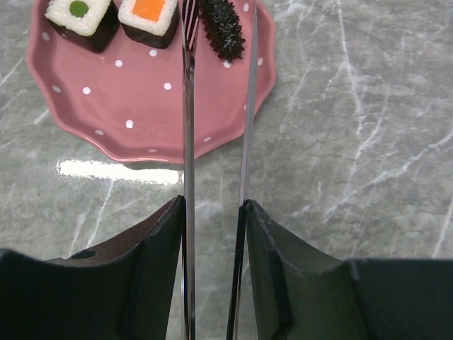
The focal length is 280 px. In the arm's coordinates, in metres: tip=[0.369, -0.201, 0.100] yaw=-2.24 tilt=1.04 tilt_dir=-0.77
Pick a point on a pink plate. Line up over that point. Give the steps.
Pink plate: at (117, 98)
Where the gripper would land: (202, 207)
Gap right in the image ≈ -0.073 m
Gap up in the image ≈ 0.088 m
Image right, in the arm's axes = (cos(yaw), sin(yaw)) = (cos(-2.24), sin(-2.24)) = (-0.620, -0.784)
Image up, in the arm's axes = (-sin(yaw), cos(yaw)) = (0.784, -0.620)
Move = gap right * image right + gap up * image up = -0.073 * (-0.620, -0.784) + 0.088 * (0.784, -0.620) = (0.114, 0.003) m
Goal = tip + move = (0.369, -0.201) + (0.114, 0.003) = (0.483, -0.198) m
Length of the move = sqrt(0.114^2 + 0.003^2) = 0.114 m
Lined up before moving (within 0.02 m)? 0.114 >= 0.02, so no
